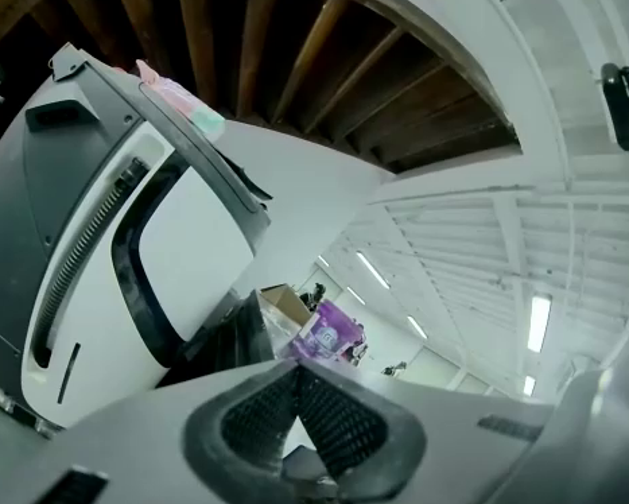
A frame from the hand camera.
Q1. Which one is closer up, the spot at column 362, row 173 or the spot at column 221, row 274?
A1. the spot at column 221, row 274

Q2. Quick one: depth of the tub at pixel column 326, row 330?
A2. 541 mm

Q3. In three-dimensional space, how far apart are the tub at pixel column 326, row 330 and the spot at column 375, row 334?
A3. 6425 mm

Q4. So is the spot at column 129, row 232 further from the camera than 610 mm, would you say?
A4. no

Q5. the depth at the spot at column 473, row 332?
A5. 3336 mm

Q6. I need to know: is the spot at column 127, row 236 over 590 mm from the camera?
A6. no

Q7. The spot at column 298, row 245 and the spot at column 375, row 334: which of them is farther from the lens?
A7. the spot at column 375, row 334

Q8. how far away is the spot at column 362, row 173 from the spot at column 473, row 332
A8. 3824 mm

